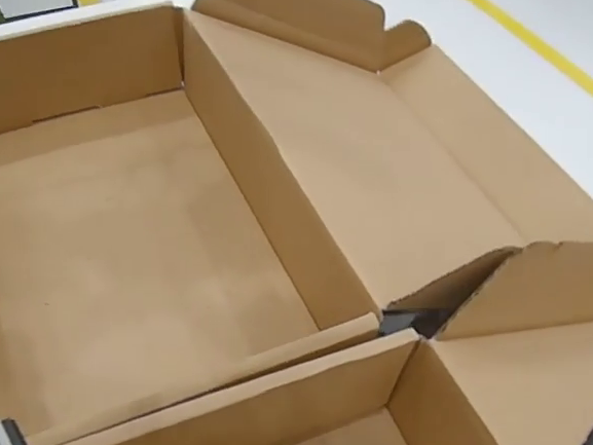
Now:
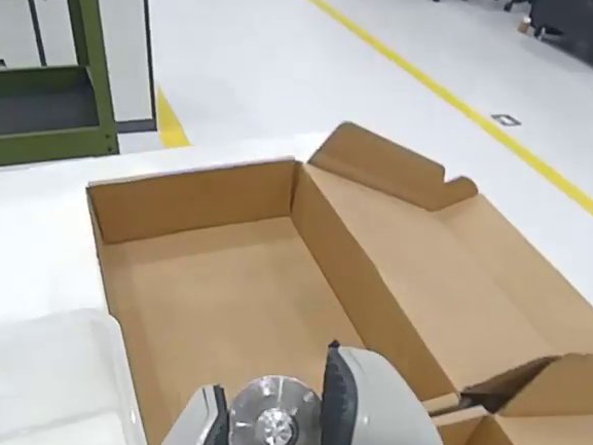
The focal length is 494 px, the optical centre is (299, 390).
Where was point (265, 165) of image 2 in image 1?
[132, 17]
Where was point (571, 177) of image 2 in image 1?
[556, 44]
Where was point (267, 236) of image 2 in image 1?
[153, 119]
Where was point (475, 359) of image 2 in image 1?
[408, 261]
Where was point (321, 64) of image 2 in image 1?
out of view
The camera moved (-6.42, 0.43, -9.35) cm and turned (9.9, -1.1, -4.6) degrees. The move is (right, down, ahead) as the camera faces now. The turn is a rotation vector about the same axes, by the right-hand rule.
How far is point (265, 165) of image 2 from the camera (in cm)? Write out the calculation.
Same point in image 1: (132, 17)
Lens distortion: too large to triangulate
Depth by eye ≈ 50.1 cm
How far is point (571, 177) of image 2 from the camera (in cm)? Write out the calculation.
Same point in image 1: (556, 44)
Lens distortion: too large to triangulate
Depth by eye ≈ 203.0 cm
